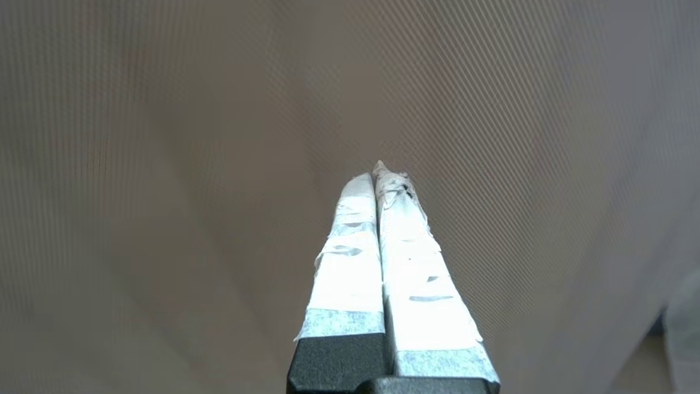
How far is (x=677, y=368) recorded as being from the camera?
386 millimetres

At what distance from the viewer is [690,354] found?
1.269 feet

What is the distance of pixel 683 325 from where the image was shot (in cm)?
39.5

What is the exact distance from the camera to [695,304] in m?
0.386

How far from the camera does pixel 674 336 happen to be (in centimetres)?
39.7
